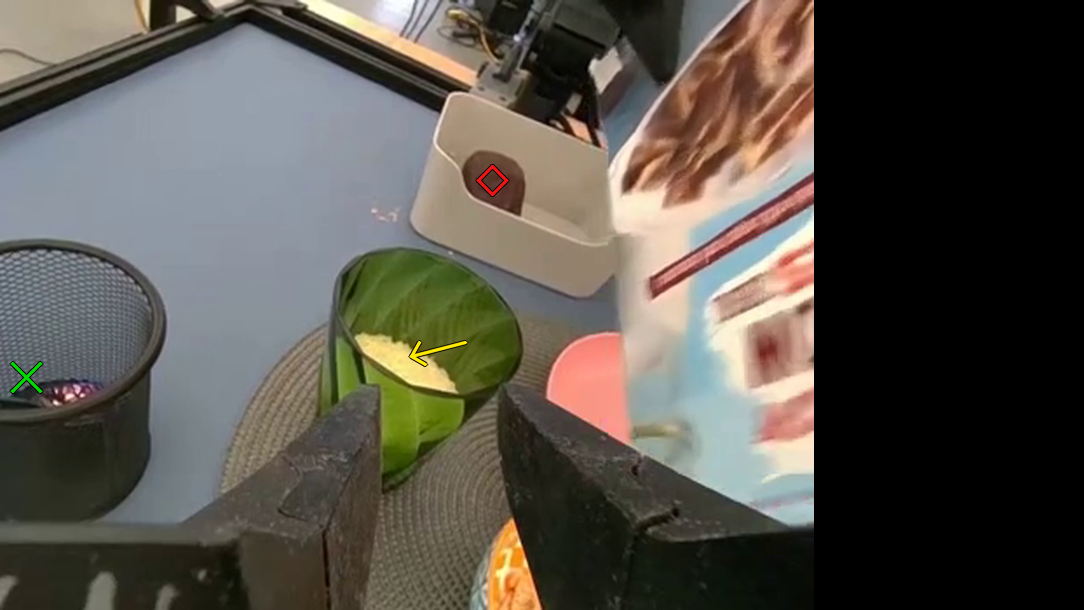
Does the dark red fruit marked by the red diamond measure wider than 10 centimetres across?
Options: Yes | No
No
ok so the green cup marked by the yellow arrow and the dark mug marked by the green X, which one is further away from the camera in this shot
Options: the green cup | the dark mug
the green cup
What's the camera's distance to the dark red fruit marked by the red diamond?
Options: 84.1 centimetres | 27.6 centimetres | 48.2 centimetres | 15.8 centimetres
48.2 centimetres
